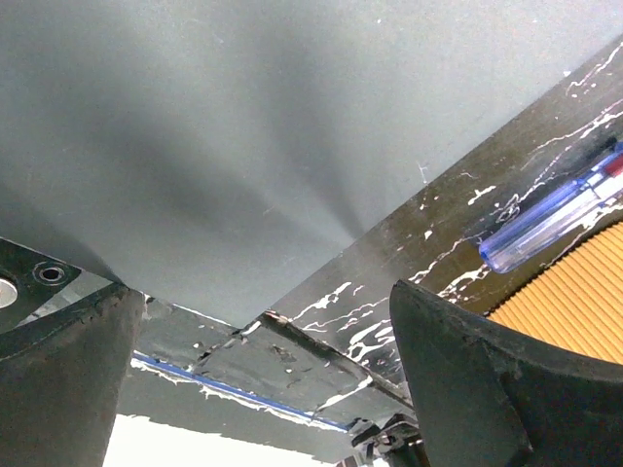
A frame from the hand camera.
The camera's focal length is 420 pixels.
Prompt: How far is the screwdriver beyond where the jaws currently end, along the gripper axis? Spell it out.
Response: eight centimetres

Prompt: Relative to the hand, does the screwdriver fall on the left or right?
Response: right

